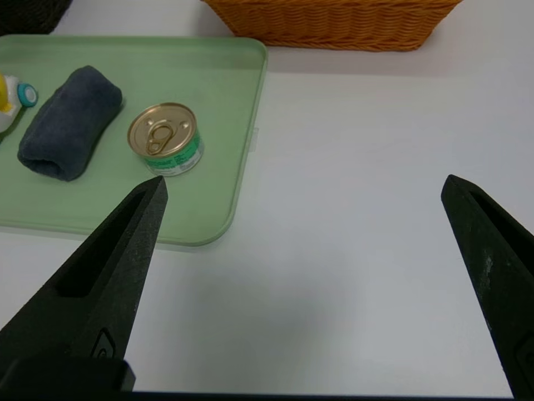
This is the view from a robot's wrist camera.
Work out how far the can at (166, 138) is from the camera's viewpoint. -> ~32.8 cm
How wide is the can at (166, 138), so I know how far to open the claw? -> ~6.2 cm
